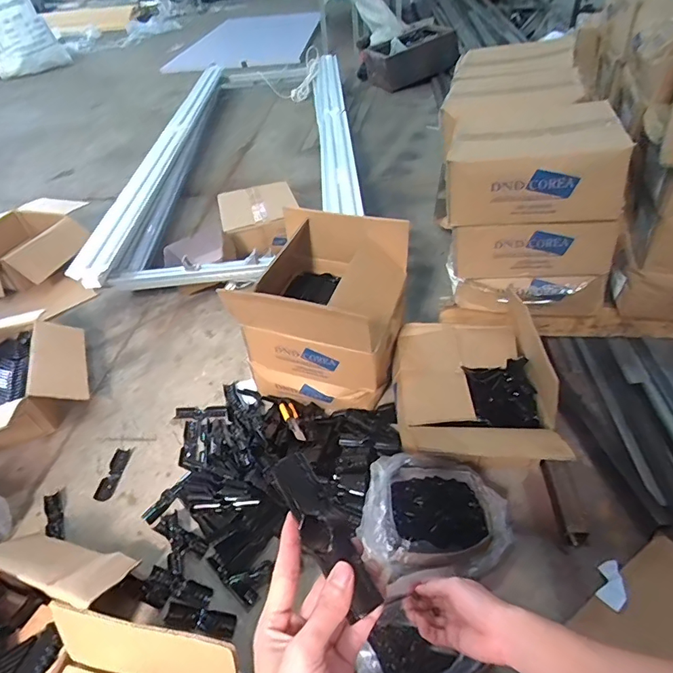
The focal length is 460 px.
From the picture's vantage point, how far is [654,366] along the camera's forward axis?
106.3 centimetres

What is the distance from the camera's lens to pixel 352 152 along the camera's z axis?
179.3cm

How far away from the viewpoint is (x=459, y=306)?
1118 millimetres

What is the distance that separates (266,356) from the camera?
1045 millimetres

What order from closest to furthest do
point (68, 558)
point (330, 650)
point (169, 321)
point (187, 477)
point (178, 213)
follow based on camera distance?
point (330, 650) < point (68, 558) < point (187, 477) < point (169, 321) < point (178, 213)

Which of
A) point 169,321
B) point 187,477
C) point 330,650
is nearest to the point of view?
point 330,650

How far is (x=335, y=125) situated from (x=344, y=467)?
5.150 ft

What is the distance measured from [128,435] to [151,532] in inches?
11.02

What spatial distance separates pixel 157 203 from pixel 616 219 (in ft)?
4.96

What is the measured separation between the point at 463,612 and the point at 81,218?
6.564 feet

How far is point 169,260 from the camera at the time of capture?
57.83 inches

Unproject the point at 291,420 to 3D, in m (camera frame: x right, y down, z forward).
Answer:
(-0.102, 0.189, 1.048)

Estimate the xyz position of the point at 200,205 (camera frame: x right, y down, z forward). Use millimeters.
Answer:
(-552, -530, 1885)

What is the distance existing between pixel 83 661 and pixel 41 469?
0.58 meters

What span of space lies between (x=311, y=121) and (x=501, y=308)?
188.5 centimetres

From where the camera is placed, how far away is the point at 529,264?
96.9 cm

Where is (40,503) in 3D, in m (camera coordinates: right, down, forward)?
(-0.643, 0.362, 1.009)

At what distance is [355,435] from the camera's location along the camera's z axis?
1041mm

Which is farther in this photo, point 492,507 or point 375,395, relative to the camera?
point 375,395

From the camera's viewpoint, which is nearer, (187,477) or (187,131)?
(187,477)

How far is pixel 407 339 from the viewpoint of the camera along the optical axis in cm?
111.5

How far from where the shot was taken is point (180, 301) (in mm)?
1544

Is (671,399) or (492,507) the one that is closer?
(492,507)
